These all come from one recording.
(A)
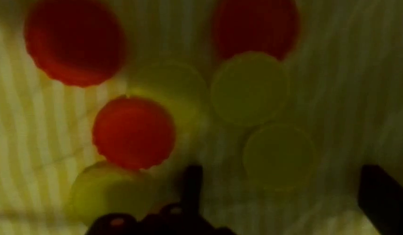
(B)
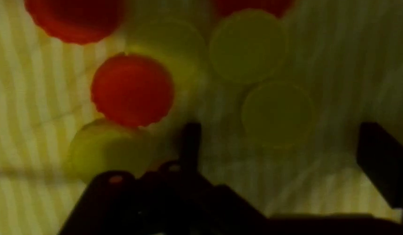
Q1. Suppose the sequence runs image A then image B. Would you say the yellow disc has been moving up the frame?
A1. yes

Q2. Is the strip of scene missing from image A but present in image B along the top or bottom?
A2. bottom

